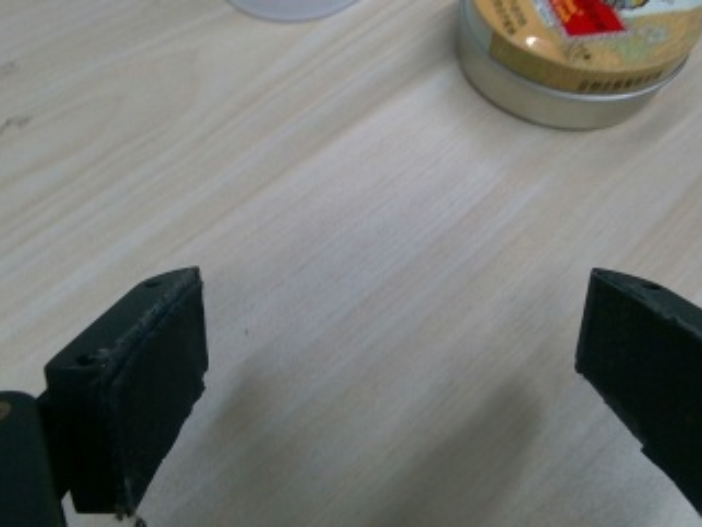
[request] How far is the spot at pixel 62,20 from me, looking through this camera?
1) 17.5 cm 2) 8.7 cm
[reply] 1
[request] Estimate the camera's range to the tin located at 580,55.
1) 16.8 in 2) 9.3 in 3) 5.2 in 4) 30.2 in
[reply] 3
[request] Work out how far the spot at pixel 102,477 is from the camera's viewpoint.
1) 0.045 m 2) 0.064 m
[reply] 2
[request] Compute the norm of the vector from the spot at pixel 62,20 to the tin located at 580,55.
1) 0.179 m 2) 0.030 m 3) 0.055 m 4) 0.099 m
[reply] 1
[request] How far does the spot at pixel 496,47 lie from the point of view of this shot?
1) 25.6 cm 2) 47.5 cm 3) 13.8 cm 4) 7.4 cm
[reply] 3
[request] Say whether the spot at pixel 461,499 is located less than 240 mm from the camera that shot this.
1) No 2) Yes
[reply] 2
